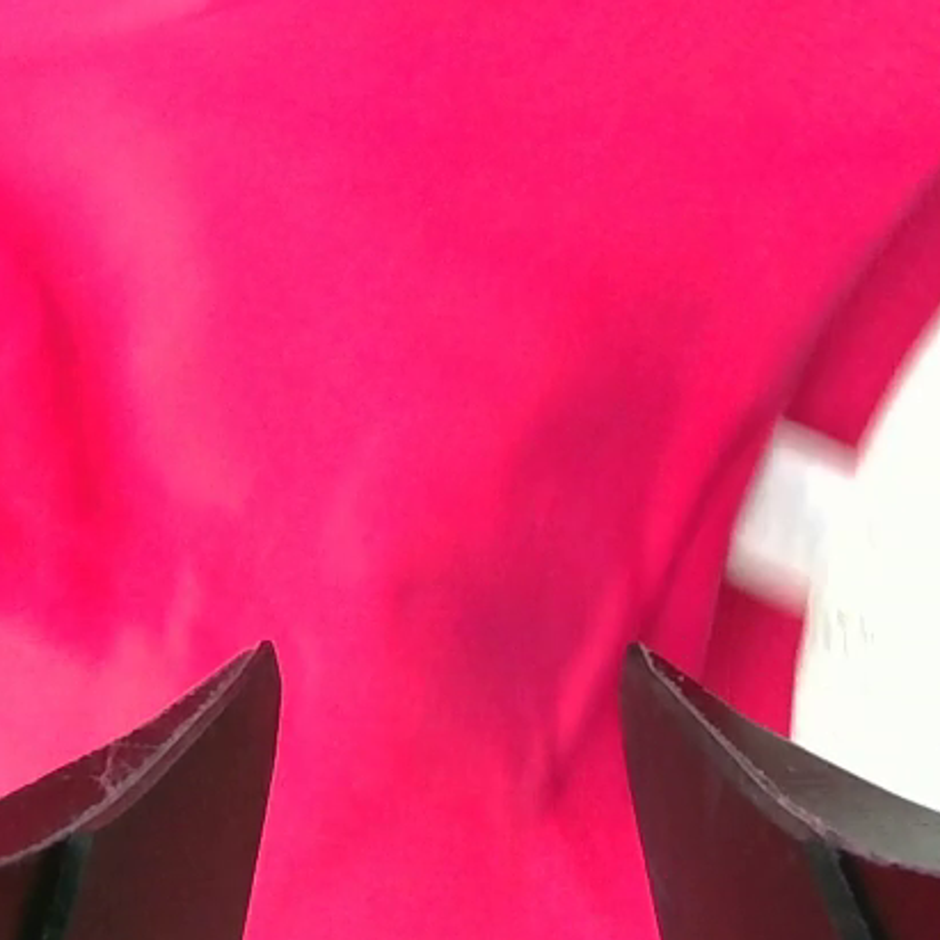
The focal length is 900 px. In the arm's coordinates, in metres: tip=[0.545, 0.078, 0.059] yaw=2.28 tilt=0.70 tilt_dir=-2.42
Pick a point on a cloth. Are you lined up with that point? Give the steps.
Cloth: at (373, 337)
Spot straight below the gripper: (449, 621)
Offset right in the image ~ -0.014 m
Offset up in the image ~ 0.057 m
Image right, in the arm's axes = (cos(yaw), sin(yaw)) = (cos(2.28), sin(2.28)) = (-0.651, 0.759)
Image up, in the arm's axes = (-sin(yaw), cos(yaw)) = (-0.759, -0.651)
Move = offset right * image right + offset up * image up = -0.014 * (-0.651, 0.759) + 0.057 * (-0.759, -0.651) = (-0.034, -0.048) m
Goal = tip + move = (0.545, 0.078) + (-0.034, -0.048) = (0.511, 0.030) m
Length of the move = sqrt((-0.034)**2 + (-0.048)**2) = 0.059 m
Lined up (within 0.02 m)? 0.059 >= 0.02, so no
